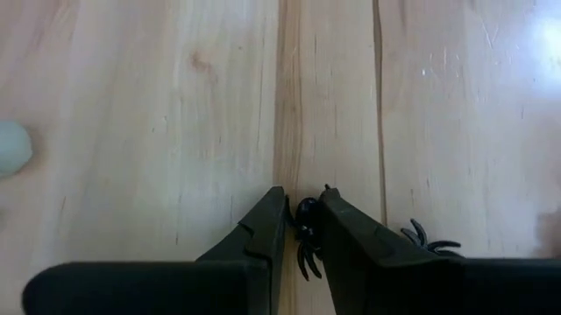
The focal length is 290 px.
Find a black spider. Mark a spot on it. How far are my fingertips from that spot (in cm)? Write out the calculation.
Where the fingertips would meet: pixel (305, 204), depth: about 10.9 cm
Black spider: pixel (302, 222), depth: about 10.6 cm
Forward = object depth - fingertip depth = 10.6 - 10.9 = -0.3 cm
Right of the fingertips: about -0.1 cm
Down from the fingertips: about 0.6 cm
Distance = sqrt(forward^2 + right^2 + down^2) = sqrt((-0.3)^2 + (-0.1)^2 + 0.6^2) = 0.7 cm
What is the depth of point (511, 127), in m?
0.121
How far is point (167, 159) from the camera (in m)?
0.110
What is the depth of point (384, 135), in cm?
11.7
